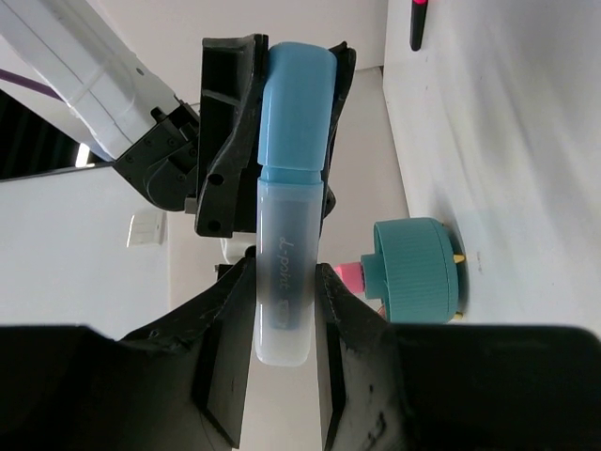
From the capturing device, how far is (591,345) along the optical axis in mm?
32

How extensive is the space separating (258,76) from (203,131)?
0.253 feet

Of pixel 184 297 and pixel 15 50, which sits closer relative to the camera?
pixel 15 50

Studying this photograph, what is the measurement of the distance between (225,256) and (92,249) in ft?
2.662

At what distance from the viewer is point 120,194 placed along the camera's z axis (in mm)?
955

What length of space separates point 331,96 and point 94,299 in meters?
0.909

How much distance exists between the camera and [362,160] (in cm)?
83.5

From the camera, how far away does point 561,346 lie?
3.2cm

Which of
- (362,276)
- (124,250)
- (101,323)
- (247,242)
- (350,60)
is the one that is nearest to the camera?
(350,60)

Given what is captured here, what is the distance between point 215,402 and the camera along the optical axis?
0.252ft

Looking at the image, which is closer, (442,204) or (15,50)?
(15,50)

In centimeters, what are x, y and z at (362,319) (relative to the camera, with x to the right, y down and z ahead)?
(1.5, 2.1, 8.7)

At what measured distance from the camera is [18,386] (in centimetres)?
3.0

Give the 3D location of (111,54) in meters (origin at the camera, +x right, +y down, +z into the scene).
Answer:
(-0.137, -0.126, 0.264)

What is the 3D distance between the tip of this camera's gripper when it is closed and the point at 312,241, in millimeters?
17

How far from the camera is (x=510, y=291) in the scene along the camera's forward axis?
12.78 inches

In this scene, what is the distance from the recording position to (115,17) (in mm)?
736

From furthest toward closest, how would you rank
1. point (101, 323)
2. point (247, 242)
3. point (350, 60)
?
1. point (101, 323)
2. point (247, 242)
3. point (350, 60)

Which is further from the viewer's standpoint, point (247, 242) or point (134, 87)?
point (134, 87)

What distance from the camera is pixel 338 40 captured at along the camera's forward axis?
83.9 cm

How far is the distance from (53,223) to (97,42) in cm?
87.1

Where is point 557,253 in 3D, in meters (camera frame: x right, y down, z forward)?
(0.174, 0.016, 0.247)

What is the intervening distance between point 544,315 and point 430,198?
1.041ft

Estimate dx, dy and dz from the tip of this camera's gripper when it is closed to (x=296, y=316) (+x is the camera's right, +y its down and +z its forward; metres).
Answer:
(0.004, 0.019, 0.003)

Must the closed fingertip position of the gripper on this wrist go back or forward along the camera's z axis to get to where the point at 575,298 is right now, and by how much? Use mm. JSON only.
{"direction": "forward", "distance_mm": 83}

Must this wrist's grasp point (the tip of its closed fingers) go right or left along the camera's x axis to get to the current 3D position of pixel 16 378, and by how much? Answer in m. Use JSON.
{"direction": "left", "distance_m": 0.018}

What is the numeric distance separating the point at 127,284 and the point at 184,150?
697mm
